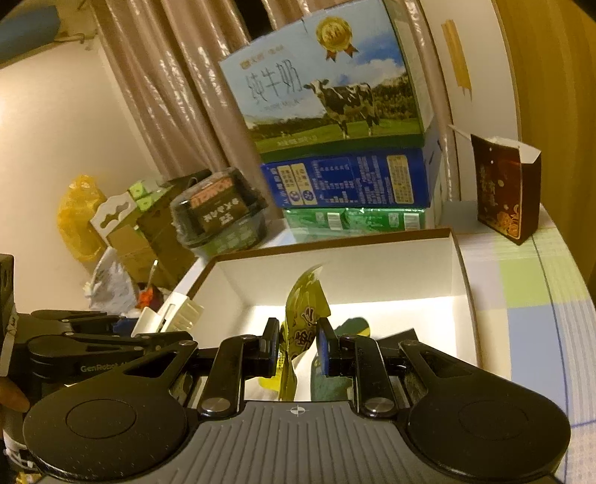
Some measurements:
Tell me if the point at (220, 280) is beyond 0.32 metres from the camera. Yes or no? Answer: yes
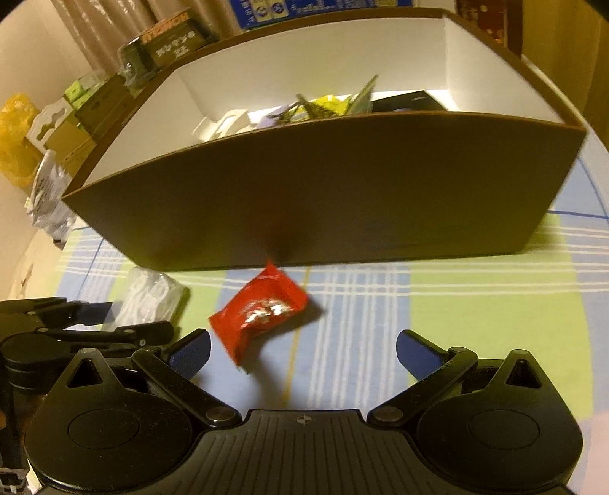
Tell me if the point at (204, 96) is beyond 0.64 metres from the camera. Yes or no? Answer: no
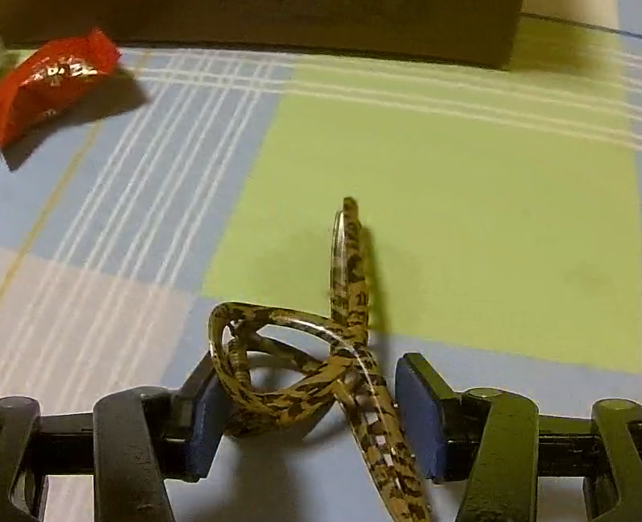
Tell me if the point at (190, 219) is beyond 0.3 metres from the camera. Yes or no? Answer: no
